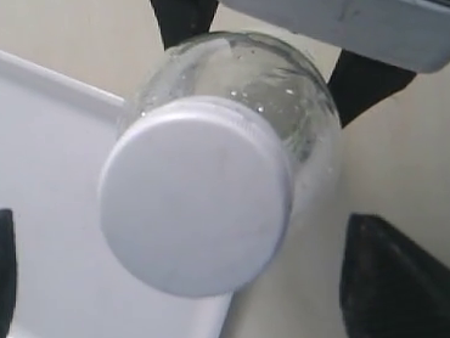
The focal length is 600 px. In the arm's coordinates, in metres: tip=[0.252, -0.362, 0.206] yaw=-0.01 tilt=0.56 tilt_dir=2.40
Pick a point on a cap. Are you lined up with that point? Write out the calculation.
Cap: pixel (196, 195)
Going straight down, the gripper lands at: (191, 254)
Offset right in the image: about 0.001 m
Offset up in the image: about 0.012 m
Image right, in the arm's axes = (cos(yaw), sin(yaw)) = (cos(-0.01), sin(-0.01)) = (1.000, -0.010)
Image up, in the arm's axes = (-sin(yaw), cos(yaw)) = (0.010, 1.000)
Move = offset right * image right + offset up * image up = 0.001 * (1.000, -0.010) + 0.012 * (0.010, 1.000) = (0.001, 0.012) m
Goal = tip + move = (0.252, -0.362) + (0.001, 0.012) = (0.253, -0.350) m
Distance to move = sqrt(0.001^2 + 0.012^2) = 0.012 m
Lined up (within 0.02 m)? 0.012 < 0.02, so yes
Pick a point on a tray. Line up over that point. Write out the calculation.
Tray: pixel (0, 174)
Going straight down, the gripper lands at: (191, 254)
Offset right in the image: about -0.245 m
Offset up in the image: about -0.021 m (measured parallel to the ground, though from here the point appears above the landing spot)
Image right, in the arm's axes = (cos(yaw), sin(yaw)) = (cos(-0.01), sin(-0.01)) = (1.000, -0.010)
Image up, in the arm's axes = (-sin(yaw), cos(yaw)) = (0.010, 1.000)
Move = offset right * image right + offset up * image up = -0.245 * (1.000, -0.010) + (-0.021) * (0.010, 1.000) = (-0.245, -0.019) m
Goal = tip + move = (0.252, -0.362) + (-0.245, -0.019) = (0.007, -0.381) m
Distance to move = sqrt((-0.245)^2 + (-0.019)^2) = 0.246 m
Lined up before the move (within 0.02 m)? 0.246 >= 0.02, so no
